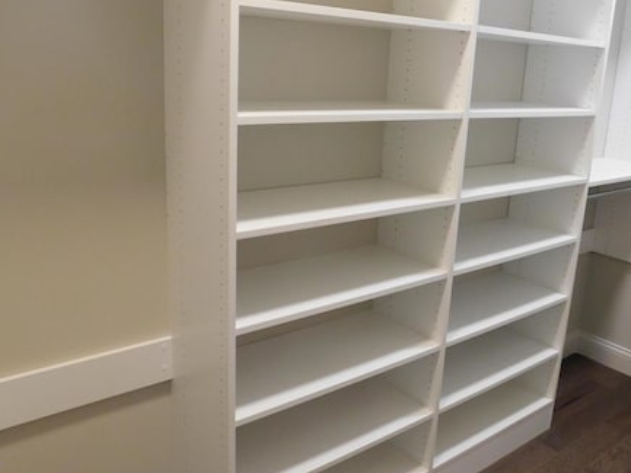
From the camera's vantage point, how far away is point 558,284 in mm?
2503

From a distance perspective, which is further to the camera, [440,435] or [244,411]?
[440,435]

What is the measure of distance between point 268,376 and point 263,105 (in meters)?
0.82

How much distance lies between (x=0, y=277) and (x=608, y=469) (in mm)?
2416

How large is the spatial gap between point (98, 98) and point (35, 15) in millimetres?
237

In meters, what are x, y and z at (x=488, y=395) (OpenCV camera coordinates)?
(0.81, 0.74, 2.64)

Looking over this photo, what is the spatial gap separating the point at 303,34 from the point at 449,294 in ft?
3.30

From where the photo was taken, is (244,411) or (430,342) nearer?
(244,411)

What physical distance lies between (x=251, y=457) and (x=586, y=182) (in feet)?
5.51

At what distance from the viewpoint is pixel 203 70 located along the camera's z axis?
144cm

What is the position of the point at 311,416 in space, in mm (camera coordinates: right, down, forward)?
(-10, 630, 2047)

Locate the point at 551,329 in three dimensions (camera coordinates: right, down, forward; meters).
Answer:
(1.08, 0.43, 2.56)

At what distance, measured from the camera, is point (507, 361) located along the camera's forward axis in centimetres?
246

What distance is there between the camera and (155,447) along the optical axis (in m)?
1.93

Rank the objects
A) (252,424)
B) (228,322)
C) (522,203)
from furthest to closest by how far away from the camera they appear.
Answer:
(522,203) → (252,424) → (228,322)

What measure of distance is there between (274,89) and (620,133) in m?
2.08

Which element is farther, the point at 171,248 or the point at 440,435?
the point at 440,435

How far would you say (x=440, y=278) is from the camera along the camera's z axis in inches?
76.1

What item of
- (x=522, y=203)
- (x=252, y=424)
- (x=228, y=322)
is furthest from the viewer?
(x=522, y=203)

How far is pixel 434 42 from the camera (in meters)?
1.86

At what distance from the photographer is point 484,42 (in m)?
2.30

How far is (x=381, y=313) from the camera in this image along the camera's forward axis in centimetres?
223

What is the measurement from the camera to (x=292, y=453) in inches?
73.0
